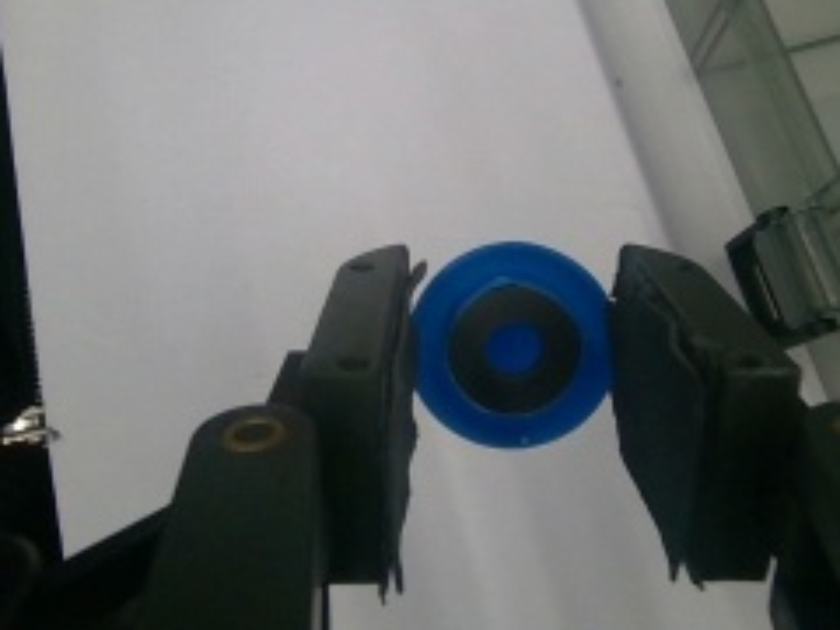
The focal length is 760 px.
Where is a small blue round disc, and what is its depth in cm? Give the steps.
Location: (512, 306)
Opposite edges: (511, 243), (511, 446)
Apparent size = 446 - 243 = 203 px
Actual size: about 2.5 cm
Distance from the camera = focal length * actual size / apparent size = 760 * 2.5 / 203 = 9.4 cm
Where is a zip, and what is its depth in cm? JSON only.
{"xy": [22, 432], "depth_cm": 22.9}
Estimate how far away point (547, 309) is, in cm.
9.5
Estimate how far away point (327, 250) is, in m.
0.18
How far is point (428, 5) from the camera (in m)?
0.20
